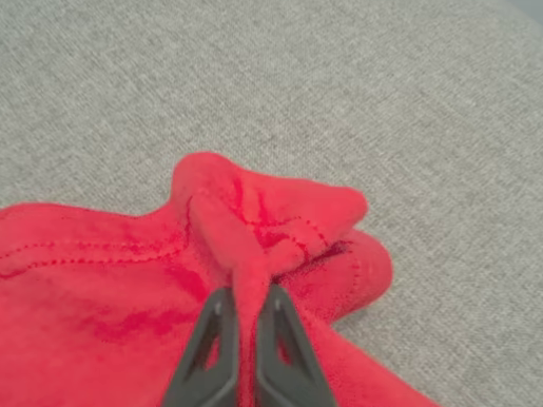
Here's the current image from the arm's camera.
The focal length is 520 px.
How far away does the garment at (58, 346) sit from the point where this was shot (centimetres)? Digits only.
12.3
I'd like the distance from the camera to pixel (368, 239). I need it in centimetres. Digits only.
15.1
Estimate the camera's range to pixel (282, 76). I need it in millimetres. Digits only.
198
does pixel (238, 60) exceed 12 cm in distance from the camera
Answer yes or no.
Yes.
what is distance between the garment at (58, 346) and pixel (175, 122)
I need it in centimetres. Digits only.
8.6
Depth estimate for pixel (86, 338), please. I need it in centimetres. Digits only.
12.5
